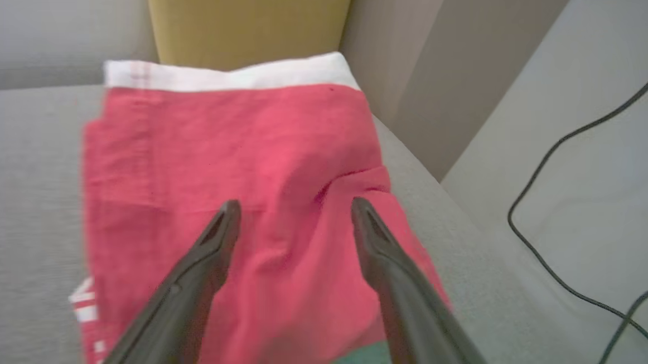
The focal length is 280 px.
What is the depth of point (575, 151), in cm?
40.3
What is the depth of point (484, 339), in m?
0.194
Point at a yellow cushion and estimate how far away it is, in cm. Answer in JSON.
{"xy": [242, 14], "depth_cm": 38.7}
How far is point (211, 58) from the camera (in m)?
0.419
